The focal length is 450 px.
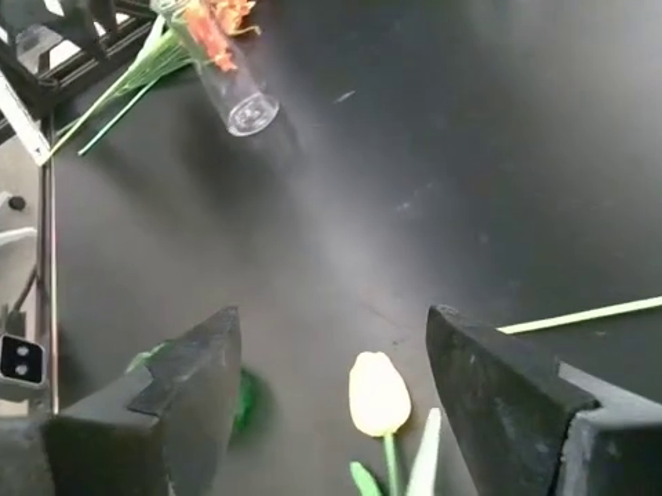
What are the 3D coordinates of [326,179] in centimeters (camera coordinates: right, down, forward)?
(-0.5, -5.9, 39.1)

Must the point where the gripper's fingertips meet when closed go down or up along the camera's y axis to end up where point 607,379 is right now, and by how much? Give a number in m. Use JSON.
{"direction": "down", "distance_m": 0.053}

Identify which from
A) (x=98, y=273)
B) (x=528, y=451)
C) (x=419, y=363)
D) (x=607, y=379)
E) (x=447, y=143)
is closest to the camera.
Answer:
(x=528, y=451)

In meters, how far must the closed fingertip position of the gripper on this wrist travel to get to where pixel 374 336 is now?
0.204

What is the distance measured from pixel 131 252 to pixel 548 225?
1.187 ft

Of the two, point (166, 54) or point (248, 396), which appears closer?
point (248, 396)

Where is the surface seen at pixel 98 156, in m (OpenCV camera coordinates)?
(-0.286, -0.113, 0.532)

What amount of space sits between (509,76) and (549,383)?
1.208 ft

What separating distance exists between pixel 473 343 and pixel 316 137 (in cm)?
36.0

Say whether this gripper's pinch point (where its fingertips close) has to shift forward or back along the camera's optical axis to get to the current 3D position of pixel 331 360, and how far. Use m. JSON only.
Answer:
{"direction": "forward", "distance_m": 0.200}

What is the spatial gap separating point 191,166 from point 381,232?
9.10 inches

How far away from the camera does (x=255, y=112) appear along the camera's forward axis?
439mm

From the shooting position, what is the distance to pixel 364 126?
407 millimetres

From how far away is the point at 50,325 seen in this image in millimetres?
416

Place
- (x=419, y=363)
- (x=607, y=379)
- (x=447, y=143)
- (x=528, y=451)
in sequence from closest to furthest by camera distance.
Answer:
(x=528, y=451) < (x=607, y=379) < (x=419, y=363) < (x=447, y=143)

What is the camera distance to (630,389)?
0.248m

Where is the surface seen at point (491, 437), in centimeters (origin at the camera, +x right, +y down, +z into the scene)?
(2.8, 3.3, 7.9)

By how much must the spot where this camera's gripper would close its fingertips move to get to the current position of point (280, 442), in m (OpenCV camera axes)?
(-0.037, 0.110, 0.183)

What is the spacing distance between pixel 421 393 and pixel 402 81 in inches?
11.01

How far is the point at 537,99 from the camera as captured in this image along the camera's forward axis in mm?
359

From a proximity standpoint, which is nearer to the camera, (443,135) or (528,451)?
(528,451)

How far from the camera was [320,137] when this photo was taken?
1.372 ft

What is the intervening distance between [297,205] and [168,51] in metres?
0.336

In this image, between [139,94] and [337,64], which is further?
[139,94]

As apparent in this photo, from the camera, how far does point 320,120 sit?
1.406ft

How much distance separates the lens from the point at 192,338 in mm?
82

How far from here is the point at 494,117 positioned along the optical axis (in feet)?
1.193
